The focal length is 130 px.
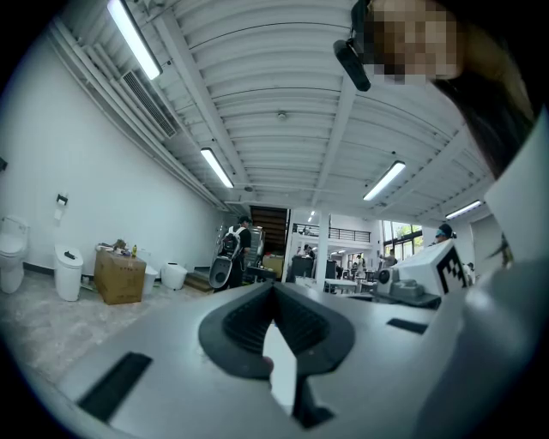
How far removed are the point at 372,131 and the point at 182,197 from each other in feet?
13.261

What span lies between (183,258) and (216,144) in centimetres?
297.8

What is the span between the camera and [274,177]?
2792 millimetres

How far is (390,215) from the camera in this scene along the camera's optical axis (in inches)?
124.24

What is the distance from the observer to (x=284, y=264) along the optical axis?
338.1 centimetres

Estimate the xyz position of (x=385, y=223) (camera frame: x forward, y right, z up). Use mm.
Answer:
(4496, 4749, -139)

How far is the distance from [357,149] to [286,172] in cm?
139.5

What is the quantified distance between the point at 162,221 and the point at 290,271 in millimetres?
3472

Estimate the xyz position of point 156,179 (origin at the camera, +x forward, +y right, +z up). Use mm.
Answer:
(2068, -2427, 841)

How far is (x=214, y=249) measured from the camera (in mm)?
4561

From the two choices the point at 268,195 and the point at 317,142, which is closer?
the point at 317,142

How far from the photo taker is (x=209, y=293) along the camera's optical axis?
2.606m

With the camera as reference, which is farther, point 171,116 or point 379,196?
point 379,196

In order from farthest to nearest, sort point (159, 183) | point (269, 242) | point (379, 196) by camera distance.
1. point (269, 242)
2. point (379, 196)
3. point (159, 183)

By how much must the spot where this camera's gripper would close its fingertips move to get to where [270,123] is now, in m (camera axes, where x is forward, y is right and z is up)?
(1.458, -0.053, 1.407)

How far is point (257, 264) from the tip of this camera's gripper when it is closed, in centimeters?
350.9

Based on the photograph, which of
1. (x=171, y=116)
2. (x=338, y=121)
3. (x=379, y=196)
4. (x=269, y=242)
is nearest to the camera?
(x=338, y=121)

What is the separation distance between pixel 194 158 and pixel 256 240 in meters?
2.626

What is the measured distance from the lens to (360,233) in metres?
4.660

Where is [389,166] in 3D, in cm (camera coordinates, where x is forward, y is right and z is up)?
(173.8, 203.2, 94.4)

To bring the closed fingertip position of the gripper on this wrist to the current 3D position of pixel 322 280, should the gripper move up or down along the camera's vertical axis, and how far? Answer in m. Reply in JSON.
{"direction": "down", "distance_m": 1.420}

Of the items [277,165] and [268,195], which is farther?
[268,195]

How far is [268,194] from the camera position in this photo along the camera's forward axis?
3.612 meters

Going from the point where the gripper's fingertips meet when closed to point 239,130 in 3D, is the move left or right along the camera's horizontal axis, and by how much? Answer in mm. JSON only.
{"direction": "left", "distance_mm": 535}

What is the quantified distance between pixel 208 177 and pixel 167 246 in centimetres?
200.9

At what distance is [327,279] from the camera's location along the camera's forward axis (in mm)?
2936

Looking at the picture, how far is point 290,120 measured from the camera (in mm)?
1472
